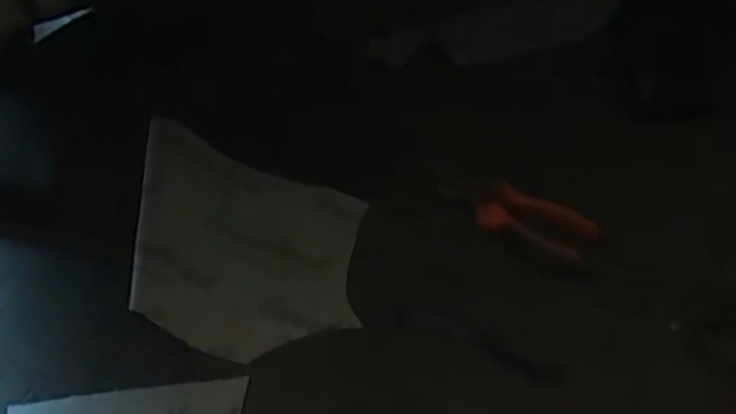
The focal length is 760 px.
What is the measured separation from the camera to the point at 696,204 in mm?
722

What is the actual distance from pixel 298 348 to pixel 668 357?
273mm

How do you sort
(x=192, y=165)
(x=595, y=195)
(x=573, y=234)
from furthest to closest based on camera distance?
(x=595, y=195) → (x=192, y=165) → (x=573, y=234)

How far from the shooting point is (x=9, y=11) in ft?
2.59

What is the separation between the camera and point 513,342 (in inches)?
22.18

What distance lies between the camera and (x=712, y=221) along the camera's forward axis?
0.72 meters

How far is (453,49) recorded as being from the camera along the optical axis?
2.560 ft

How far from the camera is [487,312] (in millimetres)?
579

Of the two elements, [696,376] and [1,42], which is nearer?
[696,376]

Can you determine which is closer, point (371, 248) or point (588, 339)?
point (588, 339)

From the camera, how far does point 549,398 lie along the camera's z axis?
544 millimetres

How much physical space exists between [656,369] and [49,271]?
0.51 meters

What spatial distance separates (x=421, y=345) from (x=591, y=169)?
0.29m

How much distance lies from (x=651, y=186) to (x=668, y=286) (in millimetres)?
172

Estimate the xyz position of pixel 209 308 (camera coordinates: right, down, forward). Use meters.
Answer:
(-0.126, 0.080, 0.600)

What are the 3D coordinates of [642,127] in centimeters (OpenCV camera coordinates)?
(25.8, -7.4, 71.3)

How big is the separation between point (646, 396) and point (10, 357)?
49.3cm

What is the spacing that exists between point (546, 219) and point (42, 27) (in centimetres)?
57.2

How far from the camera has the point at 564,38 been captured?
79.5 cm

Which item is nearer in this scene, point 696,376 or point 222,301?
point 696,376

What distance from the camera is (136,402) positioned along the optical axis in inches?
22.29

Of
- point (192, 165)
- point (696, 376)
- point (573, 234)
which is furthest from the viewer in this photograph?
point (192, 165)

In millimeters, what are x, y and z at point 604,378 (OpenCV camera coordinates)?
(170, 123, 545)
